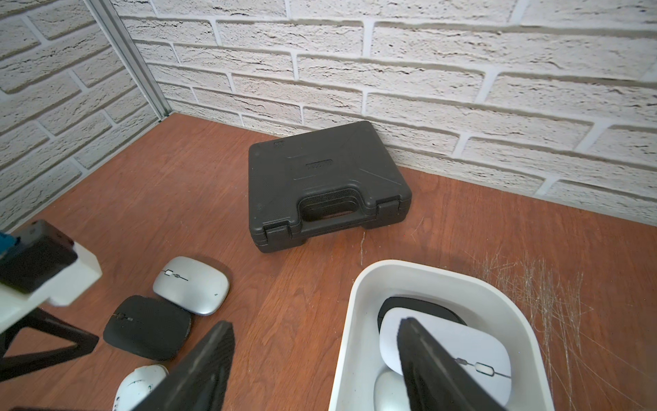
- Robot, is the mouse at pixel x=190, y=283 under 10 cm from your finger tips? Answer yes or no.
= no
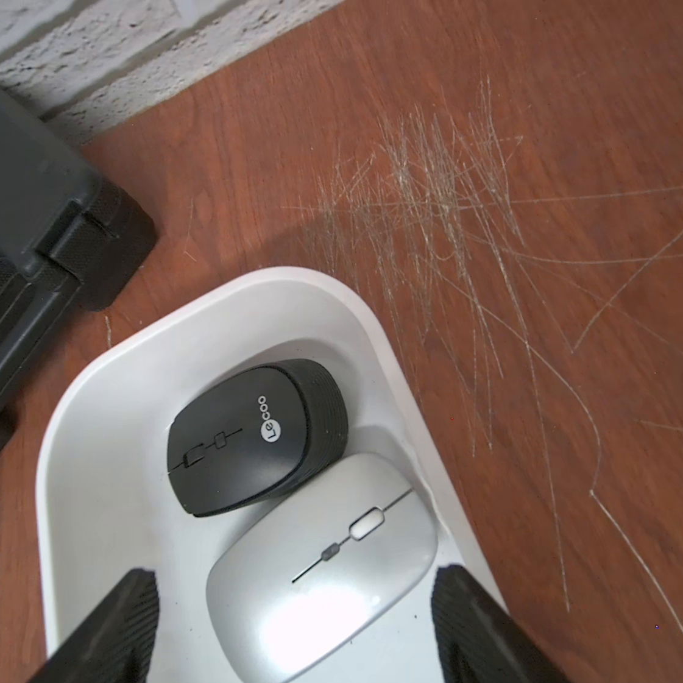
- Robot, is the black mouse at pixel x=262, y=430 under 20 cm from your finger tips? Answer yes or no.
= yes
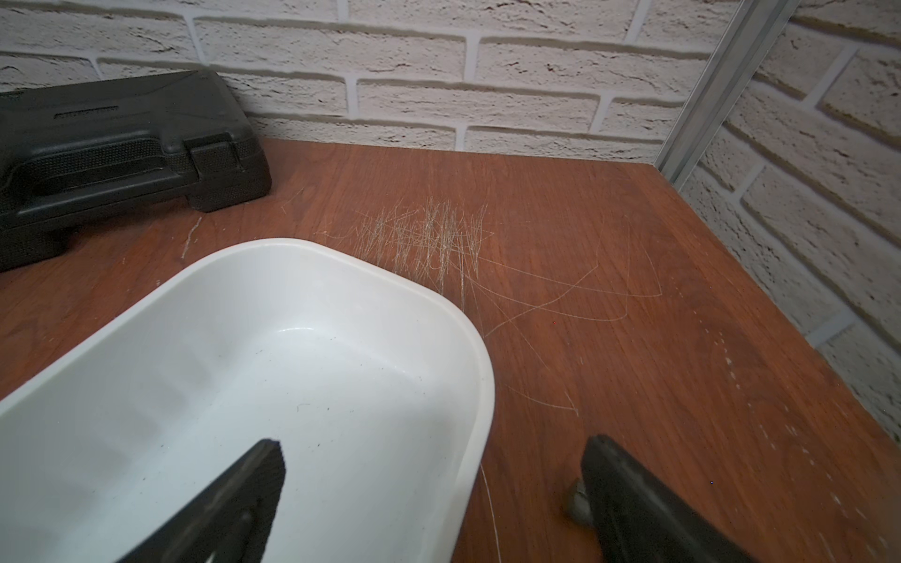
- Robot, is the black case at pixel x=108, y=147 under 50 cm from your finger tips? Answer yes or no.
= yes
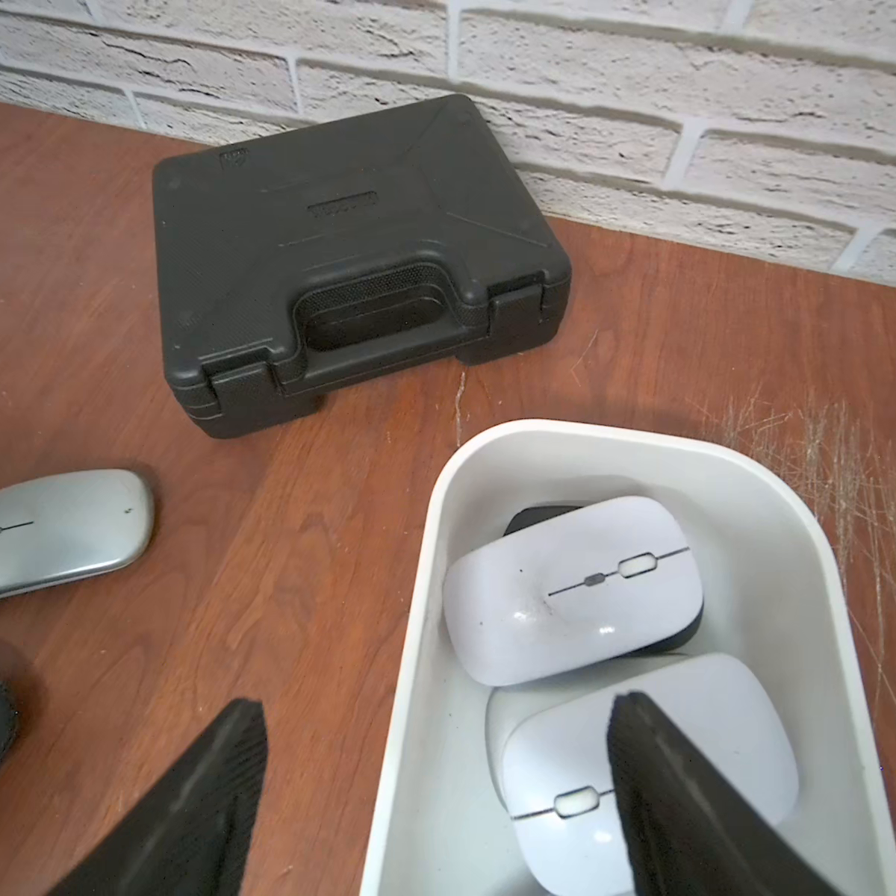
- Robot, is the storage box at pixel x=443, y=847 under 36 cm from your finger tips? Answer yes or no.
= yes
